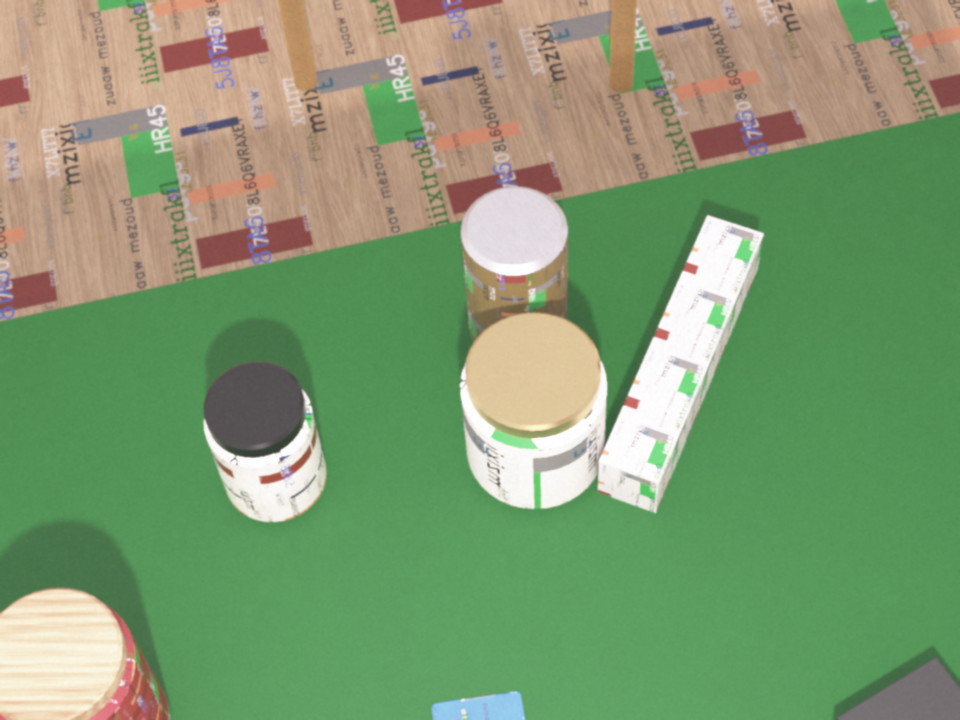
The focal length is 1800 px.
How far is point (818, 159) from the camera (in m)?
1.276
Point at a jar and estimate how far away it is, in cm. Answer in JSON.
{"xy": [264, 441], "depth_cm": 106.4}
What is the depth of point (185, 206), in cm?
208.7
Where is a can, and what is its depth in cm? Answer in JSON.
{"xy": [513, 257], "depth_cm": 109.9}
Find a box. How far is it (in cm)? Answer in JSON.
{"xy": [679, 365], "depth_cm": 114.4}
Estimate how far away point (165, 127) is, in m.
2.146
